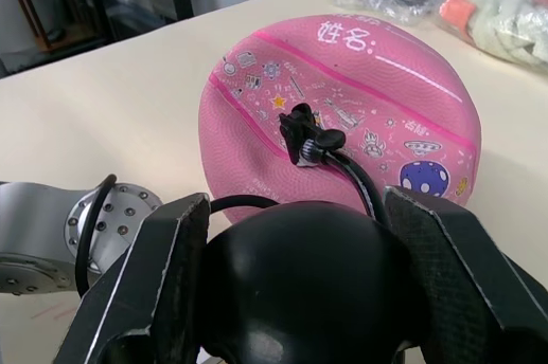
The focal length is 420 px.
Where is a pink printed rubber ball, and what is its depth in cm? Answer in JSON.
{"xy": [374, 84], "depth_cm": 22.8}
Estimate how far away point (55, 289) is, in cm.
22.4
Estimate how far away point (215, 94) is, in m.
0.254
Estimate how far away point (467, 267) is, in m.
0.062
